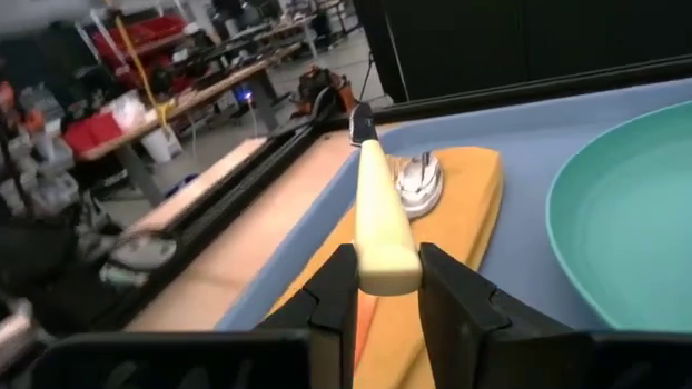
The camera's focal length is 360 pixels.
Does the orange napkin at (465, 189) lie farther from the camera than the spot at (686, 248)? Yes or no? Yes.
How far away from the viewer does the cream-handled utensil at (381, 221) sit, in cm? 11.6 centimeters.
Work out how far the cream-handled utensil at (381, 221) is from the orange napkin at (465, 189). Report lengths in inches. 6.8 inches.
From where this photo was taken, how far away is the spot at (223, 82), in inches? 93.3 inches.
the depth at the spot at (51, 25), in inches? 147.5 inches.
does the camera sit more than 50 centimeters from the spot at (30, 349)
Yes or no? No.
